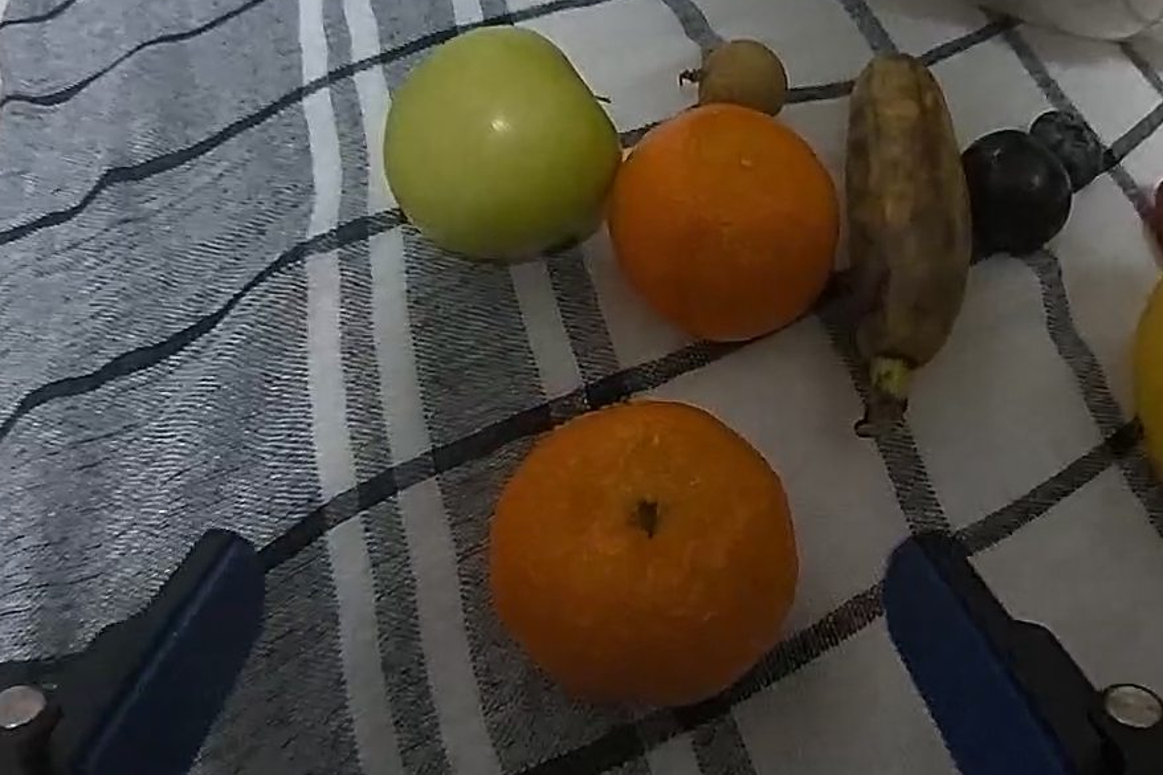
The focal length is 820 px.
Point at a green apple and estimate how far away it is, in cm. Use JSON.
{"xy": [498, 143], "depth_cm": 14.8}
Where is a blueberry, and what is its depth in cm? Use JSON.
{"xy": [1013, 174], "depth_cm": 16.5}
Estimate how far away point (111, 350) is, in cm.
16.5
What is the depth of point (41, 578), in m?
0.13
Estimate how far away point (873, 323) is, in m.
0.14
